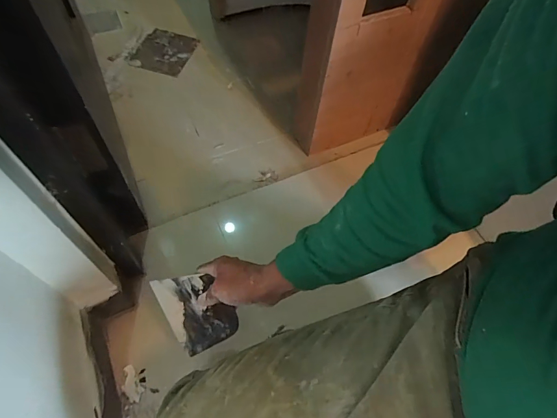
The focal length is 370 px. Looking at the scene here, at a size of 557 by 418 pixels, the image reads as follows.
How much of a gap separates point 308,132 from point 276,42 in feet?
1.951

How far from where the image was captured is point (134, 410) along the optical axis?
58.6 centimetres

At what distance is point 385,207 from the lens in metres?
0.369

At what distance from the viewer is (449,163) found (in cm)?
29.4

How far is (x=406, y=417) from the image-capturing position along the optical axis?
0.315m

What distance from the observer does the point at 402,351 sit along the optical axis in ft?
1.090

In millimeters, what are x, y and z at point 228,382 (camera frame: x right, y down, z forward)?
(-50, 174, 367)

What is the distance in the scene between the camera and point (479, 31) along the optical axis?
244 millimetres

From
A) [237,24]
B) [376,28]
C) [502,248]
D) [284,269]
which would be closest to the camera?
[502,248]

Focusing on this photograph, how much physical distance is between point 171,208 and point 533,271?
0.670 meters

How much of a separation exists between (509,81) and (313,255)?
27.3 centimetres

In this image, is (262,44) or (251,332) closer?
(251,332)

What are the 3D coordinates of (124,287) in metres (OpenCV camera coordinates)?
(-0.289, 0.148, 0.686)

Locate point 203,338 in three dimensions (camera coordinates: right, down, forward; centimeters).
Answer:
(-11.8, 20.4, 57.7)

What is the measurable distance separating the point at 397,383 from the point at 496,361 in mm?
90

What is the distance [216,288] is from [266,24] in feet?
3.323

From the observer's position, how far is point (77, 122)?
501mm

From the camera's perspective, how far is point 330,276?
440 mm

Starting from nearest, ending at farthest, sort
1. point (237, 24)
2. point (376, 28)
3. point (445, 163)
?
point (445, 163)
point (376, 28)
point (237, 24)

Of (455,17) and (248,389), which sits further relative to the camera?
(455,17)

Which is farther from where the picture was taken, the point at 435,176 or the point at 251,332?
the point at 251,332

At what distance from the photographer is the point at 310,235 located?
1.442 ft

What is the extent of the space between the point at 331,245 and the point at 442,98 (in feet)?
0.655
